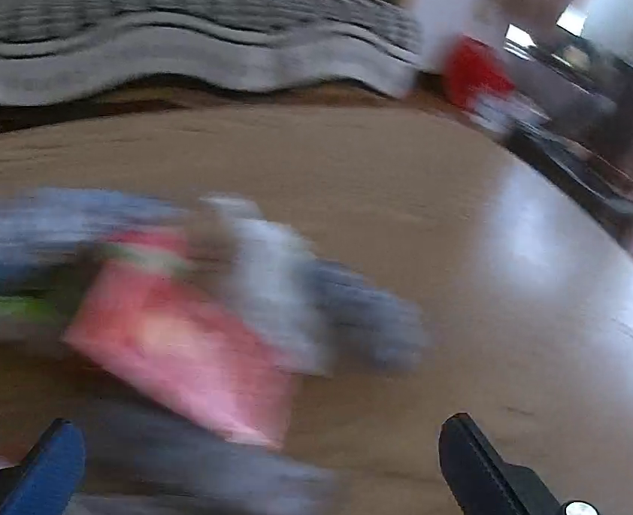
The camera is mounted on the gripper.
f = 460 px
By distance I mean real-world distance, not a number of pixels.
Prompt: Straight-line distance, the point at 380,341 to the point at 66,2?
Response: About 87 centimeters

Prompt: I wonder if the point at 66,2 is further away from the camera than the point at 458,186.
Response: Yep

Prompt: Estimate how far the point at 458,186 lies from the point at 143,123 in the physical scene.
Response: About 32 centimeters

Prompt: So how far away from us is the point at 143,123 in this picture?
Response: About 41 centimeters

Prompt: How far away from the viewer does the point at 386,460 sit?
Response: About 21 centimeters

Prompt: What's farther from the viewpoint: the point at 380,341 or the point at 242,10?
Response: The point at 242,10

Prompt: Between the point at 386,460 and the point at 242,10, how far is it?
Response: About 90 centimeters

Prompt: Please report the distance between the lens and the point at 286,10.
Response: About 89 centimeters

